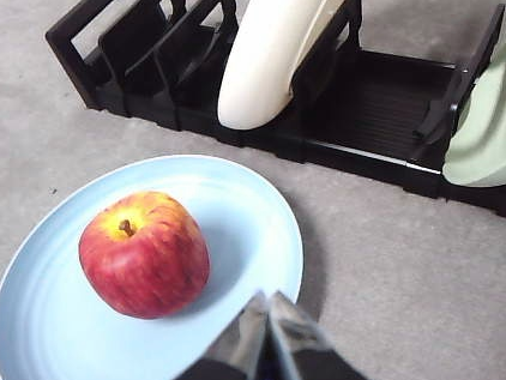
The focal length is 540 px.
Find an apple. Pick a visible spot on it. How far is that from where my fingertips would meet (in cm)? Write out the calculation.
Where the fingertips would meet: at (268, 308), depth ~ 13.4 cm
Apple: at (143, 254), depth ~ 29.4 cm
Ahead = object depth - fingertip depth = 29.4 - 13.4 = 16.0 cm
Right of the fingertips ~ -6.8 cm
Down from the fingertips ~ 0.1 cm
Distance = sqrt(ahead**2 + right**2 + down**2) = sqrt(16.0**2 + (-6.8)**2 + 0.1**2) = 17.4 cm
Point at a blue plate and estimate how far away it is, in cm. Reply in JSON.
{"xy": [65, 350], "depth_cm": 33.9}
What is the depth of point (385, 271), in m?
0.337
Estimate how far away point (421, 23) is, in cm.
48.0
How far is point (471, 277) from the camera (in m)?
0.322
